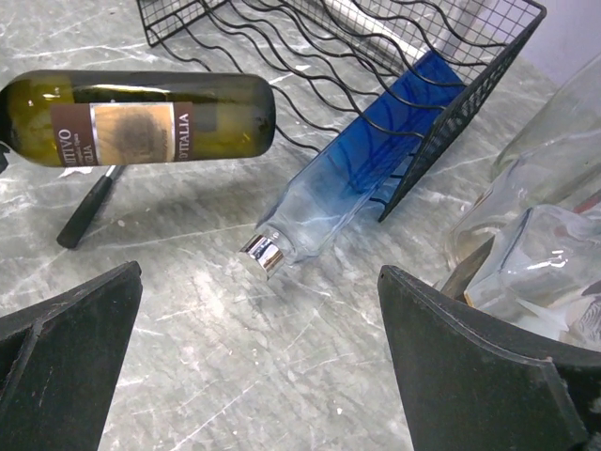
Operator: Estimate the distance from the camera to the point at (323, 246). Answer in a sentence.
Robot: The depth is 34.2 cm.
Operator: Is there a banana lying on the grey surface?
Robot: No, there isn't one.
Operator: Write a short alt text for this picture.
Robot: A gripper's view of a grey marbled surface with a green wine bottle, a clear and blue bottle, a black wire rack and some glassware.
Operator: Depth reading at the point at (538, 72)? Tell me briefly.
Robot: Roughly 57.5 cm from the viewpoint.
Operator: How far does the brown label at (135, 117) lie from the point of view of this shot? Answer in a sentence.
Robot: I'd estimate 29.7 cm.
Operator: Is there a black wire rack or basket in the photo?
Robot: Yes, a black wire rack with wavy bars is at the top.
